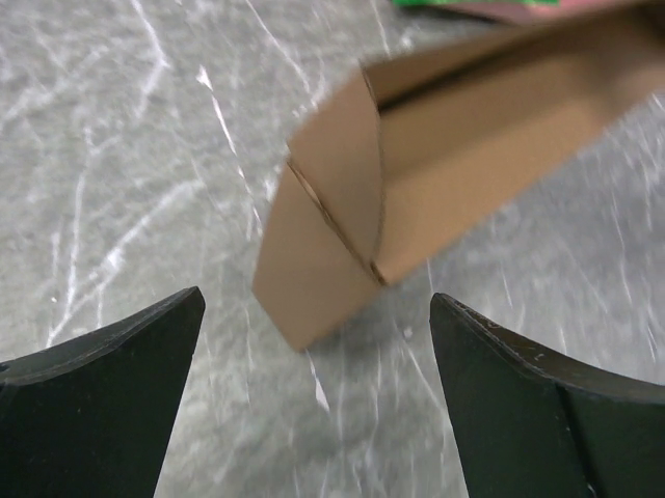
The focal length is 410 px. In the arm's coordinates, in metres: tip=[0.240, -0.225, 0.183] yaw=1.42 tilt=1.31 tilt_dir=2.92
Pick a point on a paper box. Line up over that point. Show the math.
Paper box: at (434, 135)
Spot straight below the gripper: (264, 366)
Error right in the image ≈ 0.049 m
Error up in the image ≈ 0.076 m
Image right, in the arm's axes = (cos(yaw), sin(yaw)) = (cos(1.42), sin(1.42)) = (0.150, 0.989)
Image up, in the arm's axes = (-sin(yaw), cos(yaw)) = (-0.989, 0.150)
Move = error right × image right + error up × image up = 0.049 × (0.150, 0.989) + 0.076 × (-0.989, 0.150) = (-0.068, 0.060) m
Goal = tip + move = (0.240, -0.225) + (-0.068, 0.060) = (0.172, -0.165) m
Length of the move = √((-0.068)² + 0.060²) = 0.091 m
Lined up before moving (within 0.02 m)? 0.091 ≥ 0.02, so no
